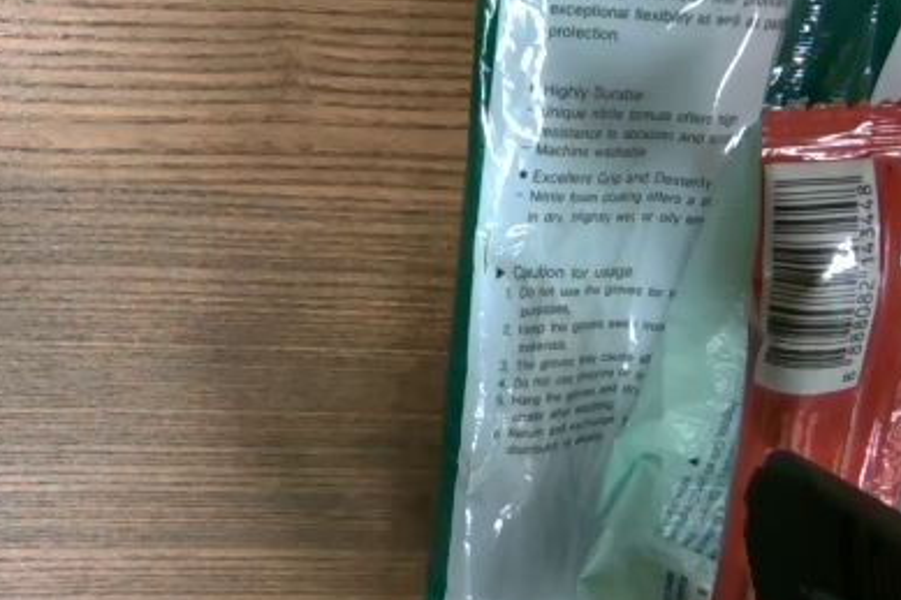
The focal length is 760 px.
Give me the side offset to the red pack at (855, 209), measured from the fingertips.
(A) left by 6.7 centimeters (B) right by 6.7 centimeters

(B) right by 6.7 centimeters

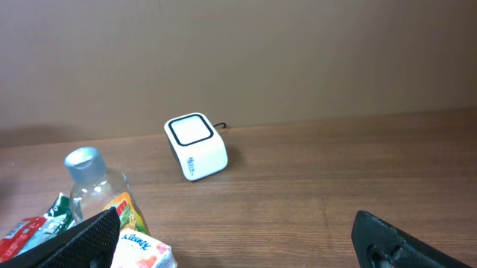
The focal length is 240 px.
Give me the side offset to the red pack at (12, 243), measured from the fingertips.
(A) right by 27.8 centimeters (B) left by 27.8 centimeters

(B) left by 27.8 centimeters

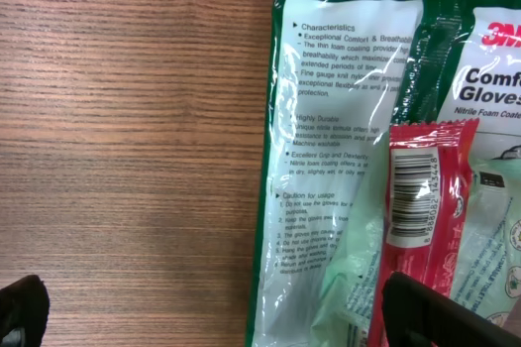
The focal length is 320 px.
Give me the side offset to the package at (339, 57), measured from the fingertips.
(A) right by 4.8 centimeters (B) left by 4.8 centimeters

(A) right by 4.8 centimeters

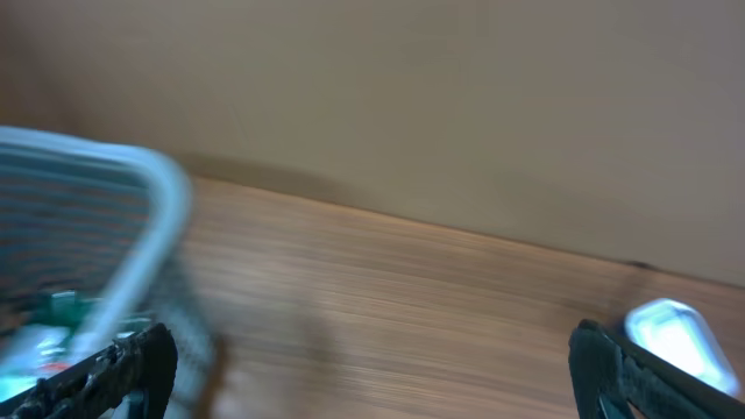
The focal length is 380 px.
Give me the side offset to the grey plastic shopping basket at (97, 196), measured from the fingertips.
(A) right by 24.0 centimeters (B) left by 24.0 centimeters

(B) left by 24.0 centimeters

